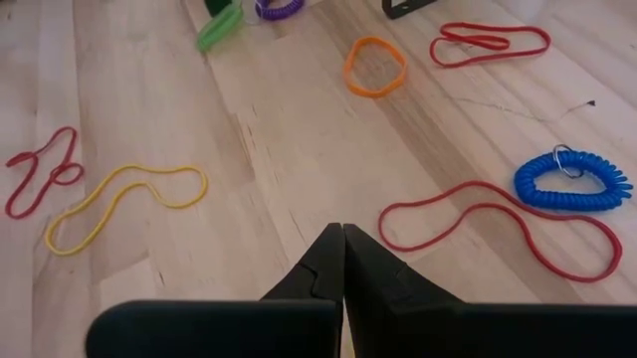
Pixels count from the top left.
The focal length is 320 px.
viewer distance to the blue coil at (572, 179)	0.200 metres
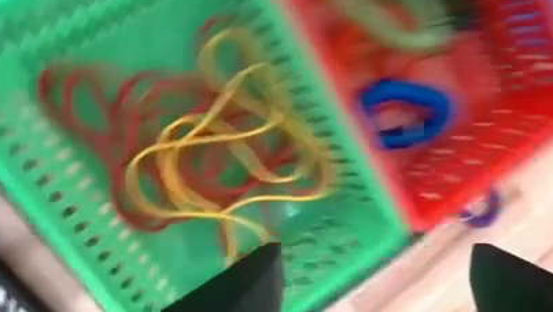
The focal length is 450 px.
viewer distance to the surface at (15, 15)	0.165 metres
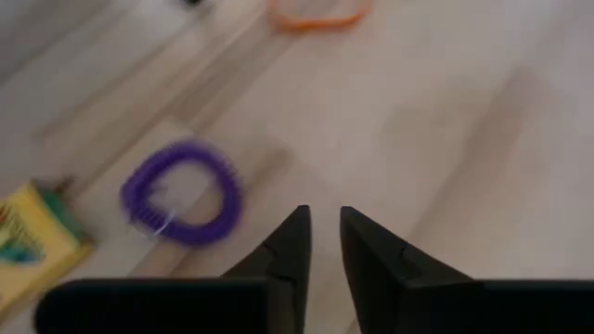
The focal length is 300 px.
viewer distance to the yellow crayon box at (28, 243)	0.119 metres
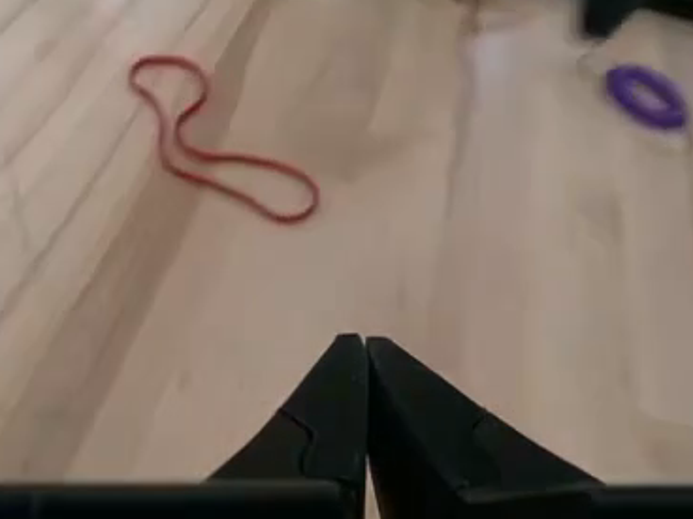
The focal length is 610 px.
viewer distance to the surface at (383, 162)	0.316 metres
